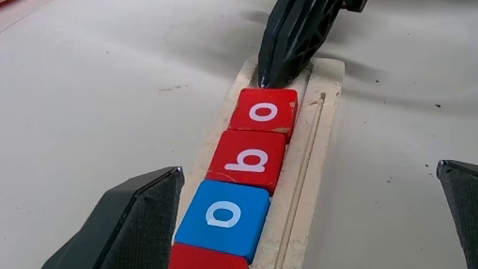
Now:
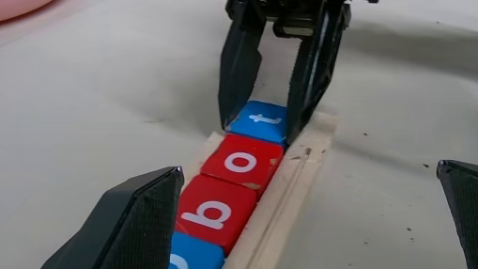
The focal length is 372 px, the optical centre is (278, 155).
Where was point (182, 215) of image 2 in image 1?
[225, 167]
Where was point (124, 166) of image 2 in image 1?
[160, 131]
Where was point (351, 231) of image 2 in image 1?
[379, 168]
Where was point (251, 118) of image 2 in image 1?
moved
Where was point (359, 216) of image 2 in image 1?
[384, 154]
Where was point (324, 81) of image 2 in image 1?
moved
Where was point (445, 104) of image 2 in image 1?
[454, 43]
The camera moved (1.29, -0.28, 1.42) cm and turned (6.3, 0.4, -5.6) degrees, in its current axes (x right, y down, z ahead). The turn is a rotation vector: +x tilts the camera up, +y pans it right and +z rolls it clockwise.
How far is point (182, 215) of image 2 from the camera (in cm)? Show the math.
In image 1: (225, 167)
Lens distortion: small
Corrected for the turn = (225, 167) rotated by (-6.3, -0.4, 5.6) degrees = (219, 203)
Parallax in x = 219 − 182 = 37 px
Pixels from centre = 219 − 278 = -59 px
Depth = (focal length × move right − pixels from centre × move ahead) / parallax = (372 × 1.29 − (-59) × 1.42) / 37 = (479.88 − (-83.78)) / 37 = 563.66 / 37 = 15.2 cm
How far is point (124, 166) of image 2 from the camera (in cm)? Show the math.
In image 1: (160, 131)
Lens distortion: small
Corrected for the turn = (160, 131) rotated by (-6.3, -0.4, 5.6) degrees = (158, 160)
Parallax in x = 158 − 124 = 34 px
Pixels from centre = 158 − 278 = -120 px
Depth = (focal length × move right − pixels from centre × move ahead) / parallax = (372 × 1.29 − (-120) × 1.42) / 34 = (479.88 − (-170.4)) / 34 = 650.28 / 34 = 19.1 cm
